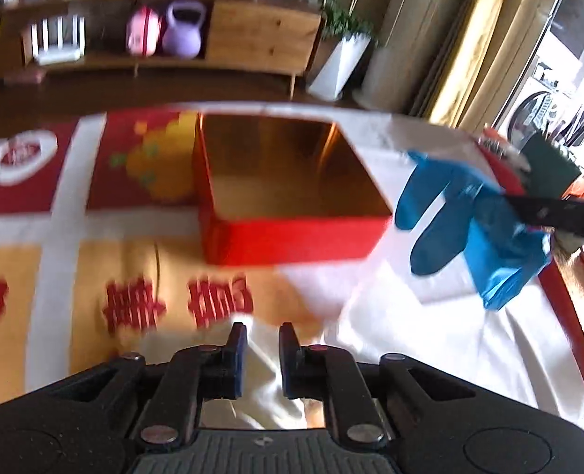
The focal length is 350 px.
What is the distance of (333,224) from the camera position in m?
0.31

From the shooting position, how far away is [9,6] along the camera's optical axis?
86.9 cm

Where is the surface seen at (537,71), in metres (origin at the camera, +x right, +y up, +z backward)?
(1.394, 0.922, -1.439)

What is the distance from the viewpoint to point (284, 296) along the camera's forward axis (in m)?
0.32

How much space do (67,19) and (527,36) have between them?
219.4 cm

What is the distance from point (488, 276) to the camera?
20.2 cm

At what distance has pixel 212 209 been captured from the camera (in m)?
0.28

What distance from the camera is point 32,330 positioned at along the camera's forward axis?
22.2 centimetres

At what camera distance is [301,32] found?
4.656 feet

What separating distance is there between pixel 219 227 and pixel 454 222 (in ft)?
0.59

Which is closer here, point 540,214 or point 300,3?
point 540,214

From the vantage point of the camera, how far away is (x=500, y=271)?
193 millimetres

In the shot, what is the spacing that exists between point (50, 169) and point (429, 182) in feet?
1.30

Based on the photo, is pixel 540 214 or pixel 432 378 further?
pixel 540 214

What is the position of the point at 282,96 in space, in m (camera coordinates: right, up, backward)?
(-0.038, 0.710, -1.671)

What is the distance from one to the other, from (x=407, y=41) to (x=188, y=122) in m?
1.54

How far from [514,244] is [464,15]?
168.2cm

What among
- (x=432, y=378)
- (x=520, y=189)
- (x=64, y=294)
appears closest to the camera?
(x=432, y=378)

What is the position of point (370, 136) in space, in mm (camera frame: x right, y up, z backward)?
(136, 173, -577)

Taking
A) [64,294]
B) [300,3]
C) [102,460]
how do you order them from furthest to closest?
[300,3]
[64,294]
[102,460]

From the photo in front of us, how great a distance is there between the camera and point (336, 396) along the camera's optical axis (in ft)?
0.24

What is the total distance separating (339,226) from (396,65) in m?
1.67

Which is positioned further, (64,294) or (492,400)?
(64,294)
